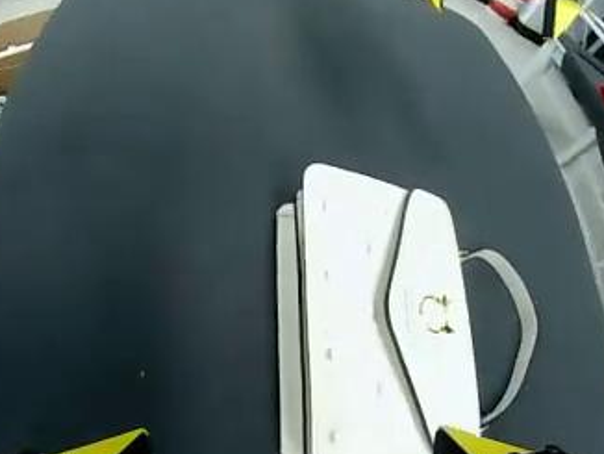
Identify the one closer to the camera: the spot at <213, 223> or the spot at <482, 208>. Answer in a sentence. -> Between the spot at <482, 208> and the spot at <213, 223>, the nearer to the camera turns out to be the spot at <213, 223>.
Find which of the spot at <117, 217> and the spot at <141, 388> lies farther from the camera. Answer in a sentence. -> Seen from the camera, of the spot at <117, 217> and the spot at <141, 388> the further one is the spot at <117, 217>.
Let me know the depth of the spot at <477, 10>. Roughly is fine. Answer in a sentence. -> In this image, the depth of the spot at <477, 10> is roughly 274 centimeters.
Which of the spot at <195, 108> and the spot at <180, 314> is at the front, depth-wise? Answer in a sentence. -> For the spot at <195, 108> versus the spot at <180, 314>, closer to the camera is the spot at <180, 314>.
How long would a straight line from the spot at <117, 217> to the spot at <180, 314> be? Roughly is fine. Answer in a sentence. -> The straight-line distance between the spot at <117, 217> and the spot at <180, 314> is 9 centimeters.
